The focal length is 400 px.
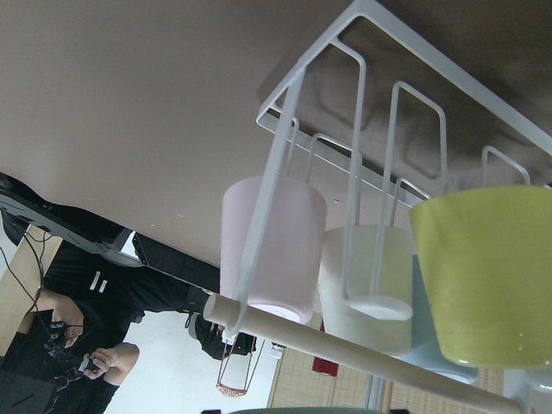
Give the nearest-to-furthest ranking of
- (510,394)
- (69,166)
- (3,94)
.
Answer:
(510,394)
(3,94)
(69,166)

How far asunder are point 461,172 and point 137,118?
0.960ft

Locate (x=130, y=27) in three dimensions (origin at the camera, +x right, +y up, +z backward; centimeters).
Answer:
(-10.0, 12.5, -27.4)

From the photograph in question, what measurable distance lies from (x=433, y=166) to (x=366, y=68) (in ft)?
0.383

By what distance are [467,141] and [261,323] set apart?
0.671ft

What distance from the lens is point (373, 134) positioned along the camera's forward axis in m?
0.313

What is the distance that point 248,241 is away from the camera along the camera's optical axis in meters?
0.208

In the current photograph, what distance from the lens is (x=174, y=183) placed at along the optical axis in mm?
490

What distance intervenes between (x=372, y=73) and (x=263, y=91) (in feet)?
0.274

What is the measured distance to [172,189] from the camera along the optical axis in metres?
0.507

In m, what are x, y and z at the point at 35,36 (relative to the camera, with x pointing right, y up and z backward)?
(-0.185, 0.133, -0.307)

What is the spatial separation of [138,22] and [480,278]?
260mm

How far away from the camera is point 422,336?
0.287m

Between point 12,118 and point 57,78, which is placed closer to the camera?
point 57,78

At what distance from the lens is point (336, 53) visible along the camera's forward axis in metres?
0.250

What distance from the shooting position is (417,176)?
0.347 metres

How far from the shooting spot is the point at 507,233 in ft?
0.630

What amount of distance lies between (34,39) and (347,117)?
249mm

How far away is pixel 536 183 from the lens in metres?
0.316

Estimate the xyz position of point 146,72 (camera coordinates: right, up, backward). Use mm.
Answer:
(-102, 108, -314)

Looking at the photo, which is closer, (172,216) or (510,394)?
(510,394)

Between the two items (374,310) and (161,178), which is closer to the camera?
(374,310)

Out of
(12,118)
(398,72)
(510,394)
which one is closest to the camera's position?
(398,72)
